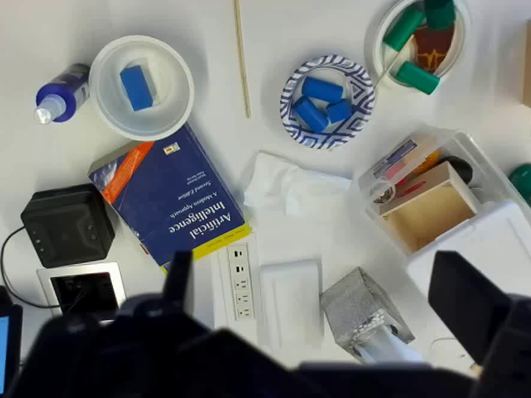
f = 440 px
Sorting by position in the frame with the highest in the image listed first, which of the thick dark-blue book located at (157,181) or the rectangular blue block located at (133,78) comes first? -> the rectangular blue block
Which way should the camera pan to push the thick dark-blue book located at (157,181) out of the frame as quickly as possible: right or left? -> right
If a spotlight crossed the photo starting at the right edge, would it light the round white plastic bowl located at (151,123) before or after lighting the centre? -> after
